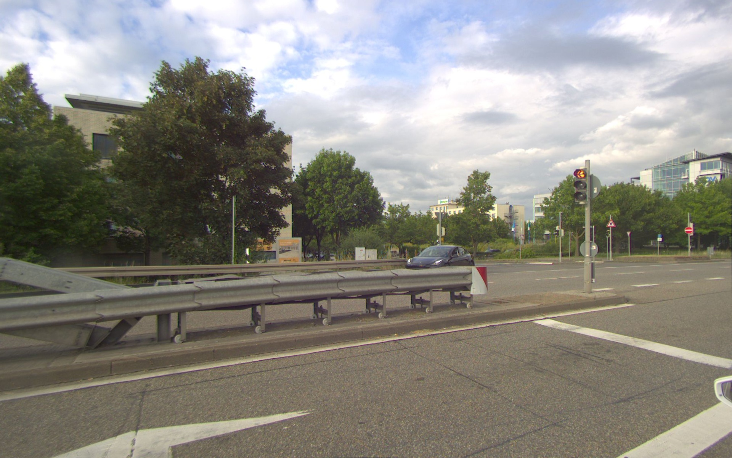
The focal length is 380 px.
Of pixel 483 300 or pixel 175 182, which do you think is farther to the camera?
pixel 175 182

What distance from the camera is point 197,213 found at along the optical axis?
16508 millimetres

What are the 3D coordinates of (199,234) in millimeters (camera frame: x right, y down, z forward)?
(-7535, 130, 16720)

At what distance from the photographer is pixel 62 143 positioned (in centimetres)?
2003

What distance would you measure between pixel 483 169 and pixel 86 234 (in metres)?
49.1

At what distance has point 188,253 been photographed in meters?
15.5

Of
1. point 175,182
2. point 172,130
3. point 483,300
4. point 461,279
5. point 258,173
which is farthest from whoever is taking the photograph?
point 258,173

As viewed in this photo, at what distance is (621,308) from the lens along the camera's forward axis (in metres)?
7.83

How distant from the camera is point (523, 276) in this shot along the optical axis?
49.9 ft

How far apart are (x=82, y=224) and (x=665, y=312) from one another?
2457 cm

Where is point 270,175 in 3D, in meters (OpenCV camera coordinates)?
(-4.35, -2.38, 16.55)

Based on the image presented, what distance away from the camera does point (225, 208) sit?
16.1 metres

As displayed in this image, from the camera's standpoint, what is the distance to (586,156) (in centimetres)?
957

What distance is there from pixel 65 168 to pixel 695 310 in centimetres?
2741

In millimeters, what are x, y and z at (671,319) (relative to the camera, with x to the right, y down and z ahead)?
(5525, 1535, 6858)

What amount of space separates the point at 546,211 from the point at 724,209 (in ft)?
125

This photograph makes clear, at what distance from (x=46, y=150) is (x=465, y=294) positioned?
74.4 feet

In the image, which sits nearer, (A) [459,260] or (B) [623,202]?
(A) [459,260]

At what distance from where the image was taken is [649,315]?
23.6 ft

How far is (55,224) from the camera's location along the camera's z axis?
2015 cm

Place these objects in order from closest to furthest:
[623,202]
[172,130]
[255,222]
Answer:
[172,130]
[255,222]
[623,202]

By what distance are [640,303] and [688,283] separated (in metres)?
6.00

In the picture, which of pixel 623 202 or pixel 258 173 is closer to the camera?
pixel 258 173
